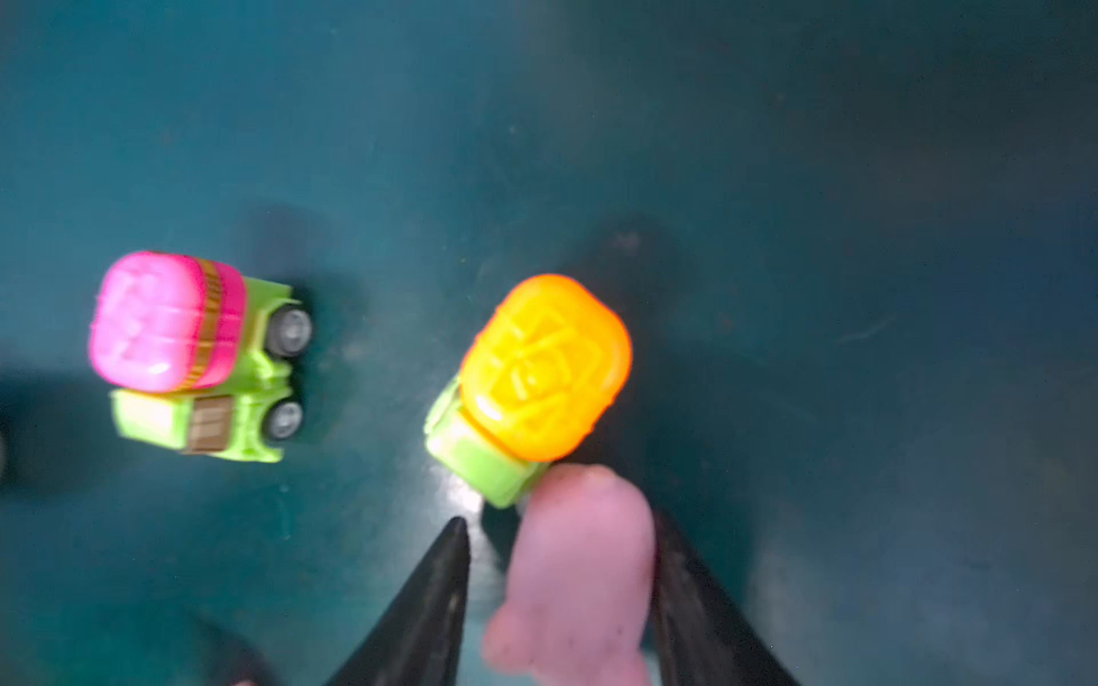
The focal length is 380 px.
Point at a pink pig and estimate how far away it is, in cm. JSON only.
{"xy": [566, 630], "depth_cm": 7.7}
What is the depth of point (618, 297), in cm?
9.9
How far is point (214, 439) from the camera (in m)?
0.10
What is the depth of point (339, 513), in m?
0.11
